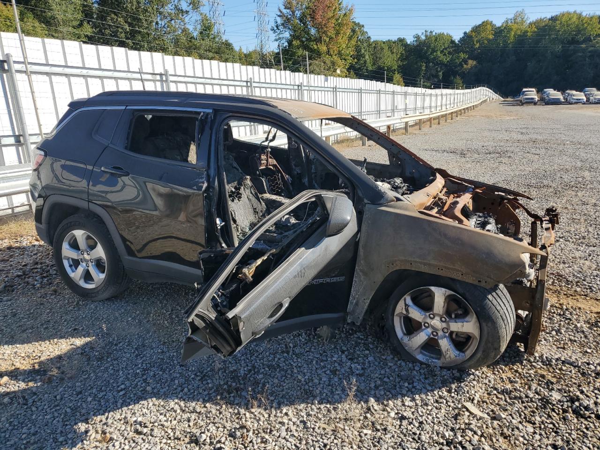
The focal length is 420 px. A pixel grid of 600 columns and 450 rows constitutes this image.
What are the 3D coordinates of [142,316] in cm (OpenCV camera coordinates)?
(-142, 83, 375)

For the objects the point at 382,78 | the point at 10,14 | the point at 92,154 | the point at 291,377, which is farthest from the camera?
the point at 382,78

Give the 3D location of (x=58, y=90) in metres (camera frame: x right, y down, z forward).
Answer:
(-4.26, -2.37, 7.33)

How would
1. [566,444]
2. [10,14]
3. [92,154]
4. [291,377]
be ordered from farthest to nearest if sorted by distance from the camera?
[10,14] → [92,154] → [291,377] → [566,444]

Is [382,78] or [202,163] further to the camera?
[382,78]

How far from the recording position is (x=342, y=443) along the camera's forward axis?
2.36m

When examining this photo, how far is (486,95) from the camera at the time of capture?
227ft

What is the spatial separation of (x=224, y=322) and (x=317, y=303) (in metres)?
0.76

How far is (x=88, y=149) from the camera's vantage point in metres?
3.80

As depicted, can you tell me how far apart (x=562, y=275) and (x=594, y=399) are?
2023 mm

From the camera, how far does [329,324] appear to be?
307 cm

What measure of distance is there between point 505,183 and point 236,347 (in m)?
7.79

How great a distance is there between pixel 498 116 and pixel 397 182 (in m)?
32.0

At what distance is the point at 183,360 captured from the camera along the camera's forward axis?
2.69 metres

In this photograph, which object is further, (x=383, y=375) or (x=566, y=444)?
(x=383, y=375)

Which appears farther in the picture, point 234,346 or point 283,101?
point 283,101

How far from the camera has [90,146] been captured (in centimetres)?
381

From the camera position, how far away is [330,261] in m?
2.85

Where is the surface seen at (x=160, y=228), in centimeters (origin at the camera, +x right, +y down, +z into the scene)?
(-117, 3, 347)

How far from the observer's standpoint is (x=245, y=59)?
3203 centimetres

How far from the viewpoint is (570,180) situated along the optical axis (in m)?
8.73

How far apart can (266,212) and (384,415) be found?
201 cm

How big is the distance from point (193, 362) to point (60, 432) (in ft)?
2.99
